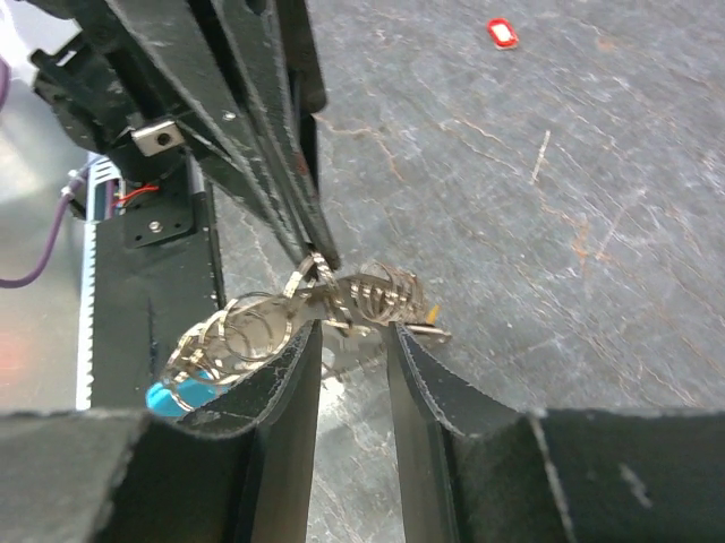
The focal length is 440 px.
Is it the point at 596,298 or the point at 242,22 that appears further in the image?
the point at 596,298

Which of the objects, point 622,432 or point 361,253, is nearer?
point 622,432

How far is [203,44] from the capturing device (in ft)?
0.403

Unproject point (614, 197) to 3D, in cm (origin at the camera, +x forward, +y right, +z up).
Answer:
(37.6, 21.7, 6.4)

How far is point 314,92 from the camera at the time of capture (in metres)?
0.181

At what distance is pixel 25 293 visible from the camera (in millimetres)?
424

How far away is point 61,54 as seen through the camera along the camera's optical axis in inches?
12.94

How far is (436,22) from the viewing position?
521mm

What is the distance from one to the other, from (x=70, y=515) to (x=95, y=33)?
153 millimetres

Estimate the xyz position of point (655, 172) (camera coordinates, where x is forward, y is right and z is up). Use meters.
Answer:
(0.381, 0.256, 0.087)

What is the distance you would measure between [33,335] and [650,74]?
2.095 feet

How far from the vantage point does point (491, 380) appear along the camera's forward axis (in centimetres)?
32.2

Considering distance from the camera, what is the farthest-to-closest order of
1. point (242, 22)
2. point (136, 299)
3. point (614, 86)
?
point (614, 86), point (136, 299), point (242, 22)

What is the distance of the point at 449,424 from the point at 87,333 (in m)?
0.412

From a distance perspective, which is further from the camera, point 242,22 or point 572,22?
point 572,22

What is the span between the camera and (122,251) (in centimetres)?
42.5

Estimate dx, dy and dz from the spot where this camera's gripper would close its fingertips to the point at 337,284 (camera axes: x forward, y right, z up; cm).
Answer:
(0.1, -0.6, 1.7)

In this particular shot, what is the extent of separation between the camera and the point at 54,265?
43.6cm

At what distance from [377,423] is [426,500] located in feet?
0.846

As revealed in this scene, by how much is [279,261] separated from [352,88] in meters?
0.224

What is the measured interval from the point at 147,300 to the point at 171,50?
1.048ft

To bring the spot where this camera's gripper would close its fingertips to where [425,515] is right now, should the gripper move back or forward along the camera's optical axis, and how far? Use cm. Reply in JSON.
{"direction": "back", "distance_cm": 7.4}

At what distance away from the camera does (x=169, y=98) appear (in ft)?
0.510

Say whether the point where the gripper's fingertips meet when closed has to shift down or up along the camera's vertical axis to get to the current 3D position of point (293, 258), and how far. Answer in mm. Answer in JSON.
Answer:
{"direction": "up", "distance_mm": 25}

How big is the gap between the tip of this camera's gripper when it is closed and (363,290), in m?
0.018

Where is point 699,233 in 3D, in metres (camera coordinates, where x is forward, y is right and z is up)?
(0.349, 0.270, 0.031)

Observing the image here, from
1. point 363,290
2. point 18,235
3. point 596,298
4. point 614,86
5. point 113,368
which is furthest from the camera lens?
point 18,235
